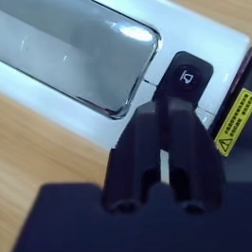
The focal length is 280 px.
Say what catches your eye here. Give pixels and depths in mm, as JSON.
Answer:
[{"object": "small black button", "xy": [189, 76], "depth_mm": 133}]

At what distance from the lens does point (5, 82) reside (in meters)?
0.18

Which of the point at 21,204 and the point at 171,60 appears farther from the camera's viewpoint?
the point at 21,204

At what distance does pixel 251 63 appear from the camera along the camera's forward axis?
6.80 inches

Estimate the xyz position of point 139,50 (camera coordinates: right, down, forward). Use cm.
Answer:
(0.7, -3.8, 14.0)

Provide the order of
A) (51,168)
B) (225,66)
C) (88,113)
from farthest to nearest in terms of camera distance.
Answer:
(51,168) > (88,113) > (225,66)

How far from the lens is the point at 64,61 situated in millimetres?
151

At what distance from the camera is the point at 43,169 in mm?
408

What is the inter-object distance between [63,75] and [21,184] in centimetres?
30.7

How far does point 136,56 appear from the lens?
141mm

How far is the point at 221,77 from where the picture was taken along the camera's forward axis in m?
0.13

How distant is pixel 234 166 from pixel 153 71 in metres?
0.09

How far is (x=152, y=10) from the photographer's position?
14.7 centimetres

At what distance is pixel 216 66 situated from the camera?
132 millimetres

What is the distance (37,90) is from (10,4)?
4.7cm

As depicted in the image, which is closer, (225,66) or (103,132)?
(225,66)

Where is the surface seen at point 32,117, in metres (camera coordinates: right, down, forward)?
(-0.128, -0.013, 0.409)

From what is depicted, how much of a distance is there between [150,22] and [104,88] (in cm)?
4.2
